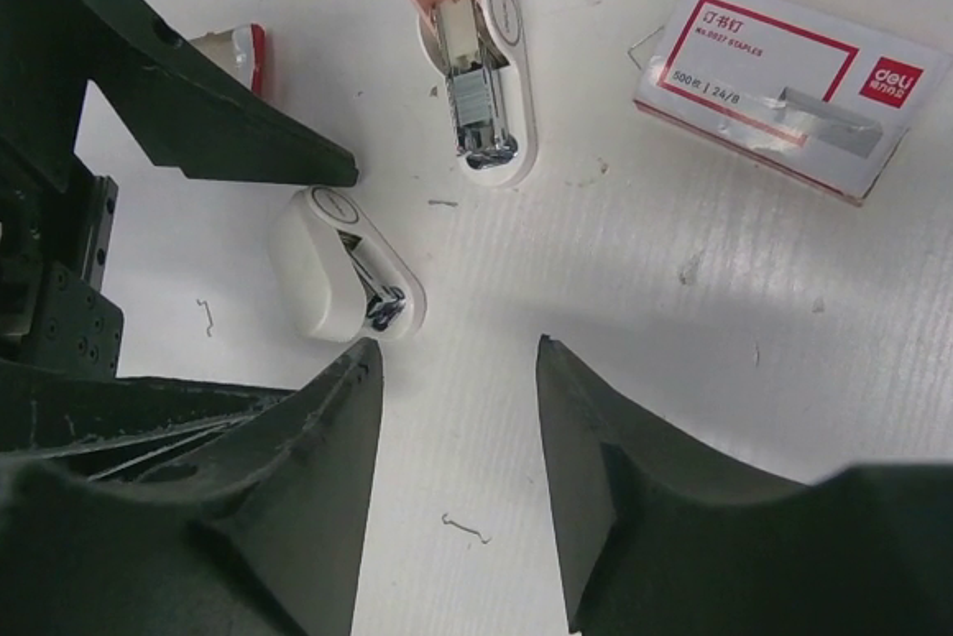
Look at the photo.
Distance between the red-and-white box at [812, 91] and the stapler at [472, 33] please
A straight line from the red-and-white box at [812, 91] to the stapler at [472, 33] would be 102 mm long.
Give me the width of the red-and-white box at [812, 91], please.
The physical width of the red-and-white box at [812, 91] comes out to 39 mm.
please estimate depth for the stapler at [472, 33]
From the viewpoint of this photo, the stapler at [472, 33] is 206 mm away.
